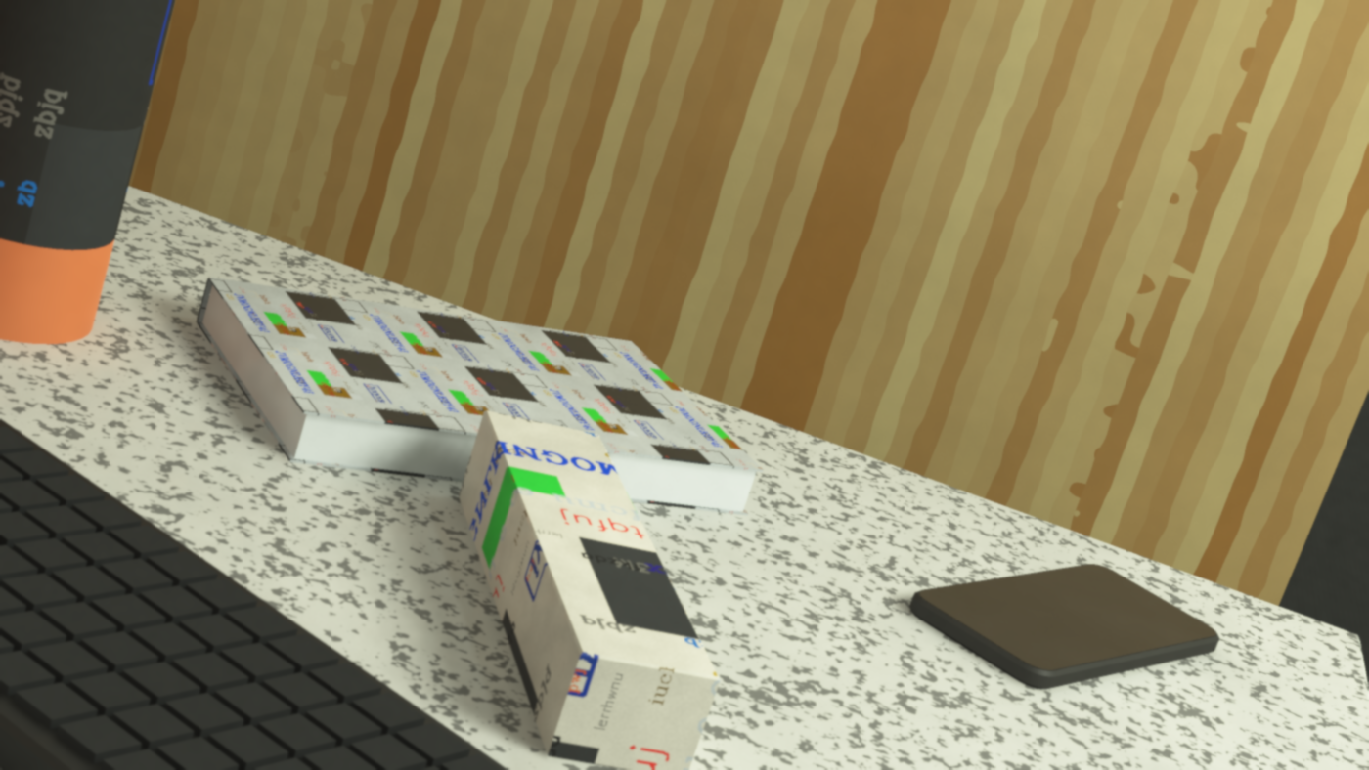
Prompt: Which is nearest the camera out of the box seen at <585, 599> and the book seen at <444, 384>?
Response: box

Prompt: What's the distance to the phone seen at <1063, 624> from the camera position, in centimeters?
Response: 102.3

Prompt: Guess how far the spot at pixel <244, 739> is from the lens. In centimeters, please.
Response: 70.5

